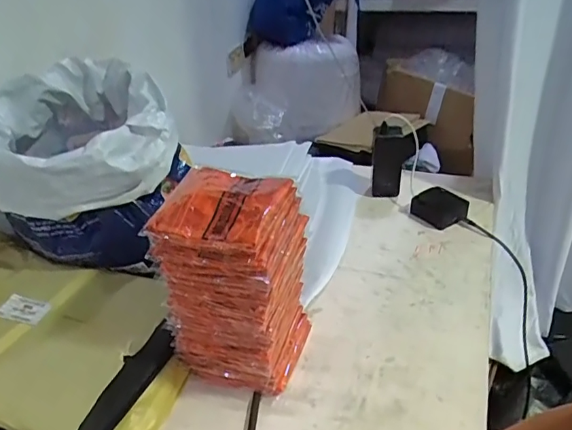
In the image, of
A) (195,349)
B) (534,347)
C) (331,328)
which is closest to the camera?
(195,349)

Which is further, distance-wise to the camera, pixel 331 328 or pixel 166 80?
pixel 166 80

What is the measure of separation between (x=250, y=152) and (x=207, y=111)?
462mm

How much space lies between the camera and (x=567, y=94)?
82.5 cm

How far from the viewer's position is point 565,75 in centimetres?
79.2

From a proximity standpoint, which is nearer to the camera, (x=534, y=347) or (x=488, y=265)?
(x=488, y=265)

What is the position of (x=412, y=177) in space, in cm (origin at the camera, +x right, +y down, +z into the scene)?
(24.7, -7.3, 95.4)

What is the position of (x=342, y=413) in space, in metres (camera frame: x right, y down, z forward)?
(0.068, 0.239, 0.577)

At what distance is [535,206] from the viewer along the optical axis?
99.6cm

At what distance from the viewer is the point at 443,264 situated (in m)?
0.789

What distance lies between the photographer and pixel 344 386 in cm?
61.0

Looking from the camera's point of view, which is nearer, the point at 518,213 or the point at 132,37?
the point at 518,213

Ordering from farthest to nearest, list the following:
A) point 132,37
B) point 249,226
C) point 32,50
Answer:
point 132,37 > point 32,50 > point 249,226

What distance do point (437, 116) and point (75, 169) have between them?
1.363 metres

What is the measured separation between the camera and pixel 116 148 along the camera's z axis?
2.051 feet

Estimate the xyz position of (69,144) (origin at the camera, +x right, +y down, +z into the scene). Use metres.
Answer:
(-0.393, -0.127, 0.879)

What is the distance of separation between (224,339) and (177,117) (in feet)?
3.702

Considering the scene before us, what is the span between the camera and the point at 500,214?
0.994m

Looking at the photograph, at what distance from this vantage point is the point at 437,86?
1.502 meters

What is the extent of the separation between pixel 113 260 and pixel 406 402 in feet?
1.469

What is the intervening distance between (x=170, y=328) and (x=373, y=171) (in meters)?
0.565

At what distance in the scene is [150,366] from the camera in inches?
22.88

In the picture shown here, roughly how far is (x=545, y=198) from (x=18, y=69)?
4.286 ft
